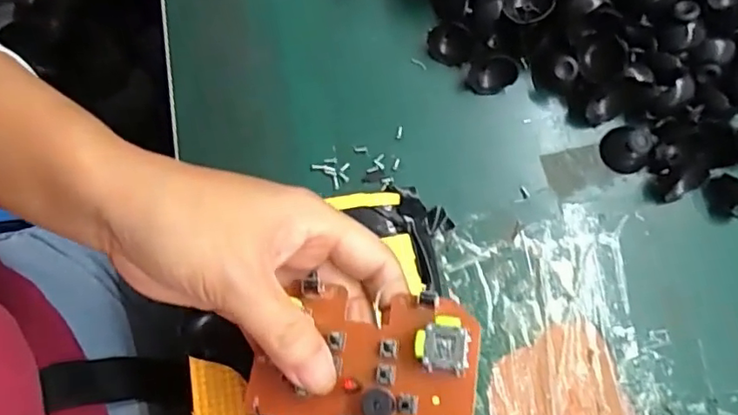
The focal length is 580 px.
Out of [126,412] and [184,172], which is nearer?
[184,172]

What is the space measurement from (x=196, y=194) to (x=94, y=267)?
11.82 inches

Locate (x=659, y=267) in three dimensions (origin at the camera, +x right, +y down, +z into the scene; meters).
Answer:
(0.159, 0.033, 0.321)

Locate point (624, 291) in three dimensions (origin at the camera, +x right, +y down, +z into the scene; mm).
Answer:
(138, 45, 316)

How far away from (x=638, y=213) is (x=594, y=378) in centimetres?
9.4

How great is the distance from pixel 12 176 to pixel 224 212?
9.4 centimetres

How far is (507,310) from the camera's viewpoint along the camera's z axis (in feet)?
1.03

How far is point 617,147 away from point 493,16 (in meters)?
0.10

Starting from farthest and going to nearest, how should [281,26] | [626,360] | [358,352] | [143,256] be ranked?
1. [281,26]
2. [626,360]
3. [358,352]
4. [143,256]

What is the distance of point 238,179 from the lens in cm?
22.5

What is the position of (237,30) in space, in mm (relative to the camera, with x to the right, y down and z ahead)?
(-84, -113, 361)

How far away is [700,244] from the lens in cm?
32.4

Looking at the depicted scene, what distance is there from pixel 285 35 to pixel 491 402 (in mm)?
244

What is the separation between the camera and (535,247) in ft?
1.05

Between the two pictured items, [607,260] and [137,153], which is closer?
[137,153]

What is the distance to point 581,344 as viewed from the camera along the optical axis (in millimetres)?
311

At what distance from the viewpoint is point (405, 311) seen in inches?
9.43

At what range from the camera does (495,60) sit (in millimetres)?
321

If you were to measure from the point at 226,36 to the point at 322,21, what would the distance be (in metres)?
0.06

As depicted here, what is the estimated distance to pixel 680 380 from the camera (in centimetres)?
30.9

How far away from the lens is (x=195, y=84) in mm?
363

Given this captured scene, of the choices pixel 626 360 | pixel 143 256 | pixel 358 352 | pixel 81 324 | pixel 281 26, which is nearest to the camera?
pixel 143 256
